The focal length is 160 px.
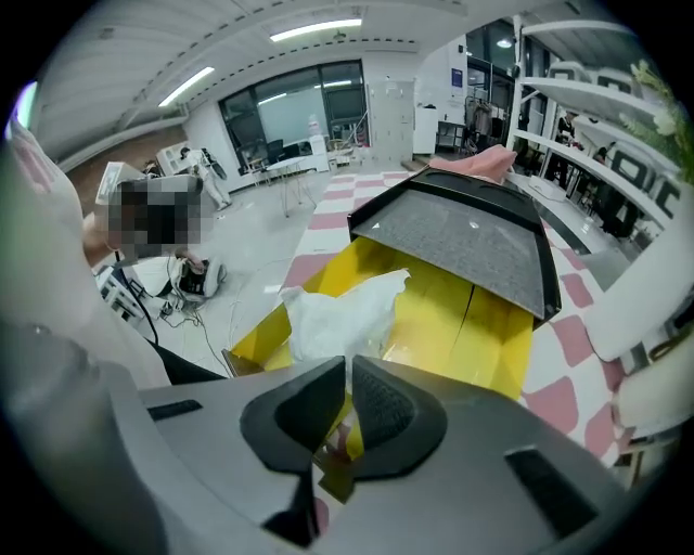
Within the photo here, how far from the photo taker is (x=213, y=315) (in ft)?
3.825

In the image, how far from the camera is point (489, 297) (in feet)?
0.520

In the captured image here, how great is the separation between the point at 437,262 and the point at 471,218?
10.5 cm

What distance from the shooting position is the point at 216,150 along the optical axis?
2.951 metres

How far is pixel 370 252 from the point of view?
0.216m

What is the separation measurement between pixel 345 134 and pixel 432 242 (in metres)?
4.555

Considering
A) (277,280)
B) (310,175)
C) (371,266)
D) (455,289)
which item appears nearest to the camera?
(455,289)

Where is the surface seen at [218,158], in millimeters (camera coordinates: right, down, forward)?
(-3506, -3150, 3132)

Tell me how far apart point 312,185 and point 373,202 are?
3.341 meters

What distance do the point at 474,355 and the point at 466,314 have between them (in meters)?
0.044

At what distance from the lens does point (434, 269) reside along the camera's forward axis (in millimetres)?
198

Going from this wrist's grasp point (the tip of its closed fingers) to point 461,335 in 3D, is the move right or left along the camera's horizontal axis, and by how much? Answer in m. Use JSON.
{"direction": "right", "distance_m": 0.120}

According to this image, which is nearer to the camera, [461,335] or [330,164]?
[461,335]

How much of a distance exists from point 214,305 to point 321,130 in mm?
4008

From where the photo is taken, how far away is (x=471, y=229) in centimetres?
15.8

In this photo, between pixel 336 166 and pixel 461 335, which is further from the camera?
pixel 336 166

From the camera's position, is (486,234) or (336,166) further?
(336,166)

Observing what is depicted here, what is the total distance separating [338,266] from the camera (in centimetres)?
18.6

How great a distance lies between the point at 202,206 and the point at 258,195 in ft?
5.109

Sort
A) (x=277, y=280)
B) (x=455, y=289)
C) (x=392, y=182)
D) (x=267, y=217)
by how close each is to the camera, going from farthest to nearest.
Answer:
1. (x=267, y=217)
2. (x=277, y=280)
3. (x=392, y=182)
4. (x=455, y=289)

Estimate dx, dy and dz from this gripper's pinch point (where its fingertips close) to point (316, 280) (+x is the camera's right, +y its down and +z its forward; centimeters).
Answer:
(-2.8, -4.8, 6.3)

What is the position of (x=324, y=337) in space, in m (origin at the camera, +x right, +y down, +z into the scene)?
(-0.018, 0.045, 0.115)

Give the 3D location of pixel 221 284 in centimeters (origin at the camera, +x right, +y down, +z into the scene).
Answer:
(-129.2, 8.9, 141.9)

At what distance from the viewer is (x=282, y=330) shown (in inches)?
6.01

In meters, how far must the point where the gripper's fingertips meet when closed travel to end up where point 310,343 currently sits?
0.024

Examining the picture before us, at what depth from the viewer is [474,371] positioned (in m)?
0.116

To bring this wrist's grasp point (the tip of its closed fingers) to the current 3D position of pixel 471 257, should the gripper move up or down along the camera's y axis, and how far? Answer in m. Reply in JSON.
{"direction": "up", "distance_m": 0.070}
